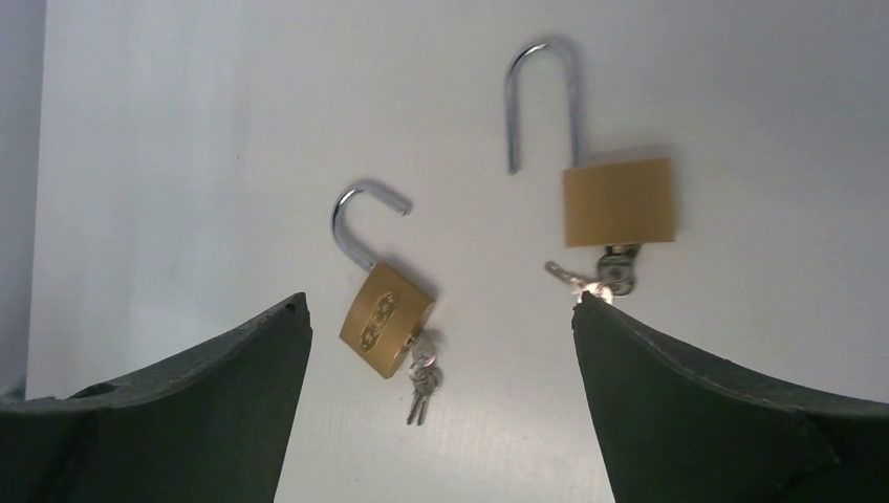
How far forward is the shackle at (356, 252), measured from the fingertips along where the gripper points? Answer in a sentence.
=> Projected onto the approach axis, the distance from the fingertips to the shackle at (356, 252) comes to 13.6 centimetres.
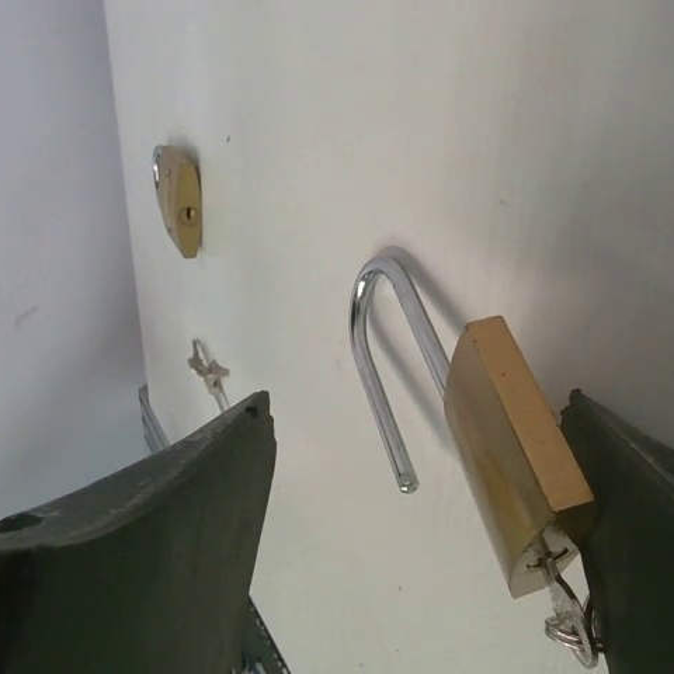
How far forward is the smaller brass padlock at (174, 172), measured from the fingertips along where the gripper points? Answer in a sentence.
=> Projected onto the approach axis, the distance from the fingertips to the smaller brass padlock at (174, 172) comes to 26.3 centimetres.
